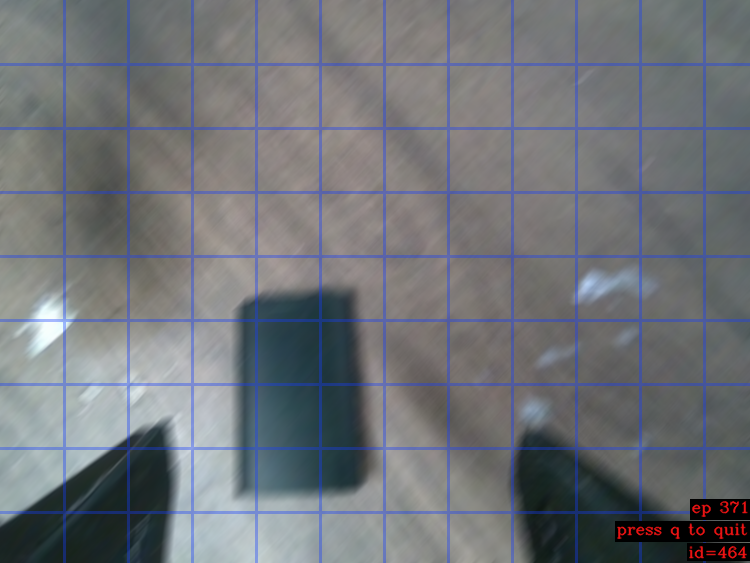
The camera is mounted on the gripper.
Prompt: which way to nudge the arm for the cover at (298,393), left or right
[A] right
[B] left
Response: B

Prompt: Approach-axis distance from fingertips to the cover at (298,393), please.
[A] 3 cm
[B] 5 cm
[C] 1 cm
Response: B

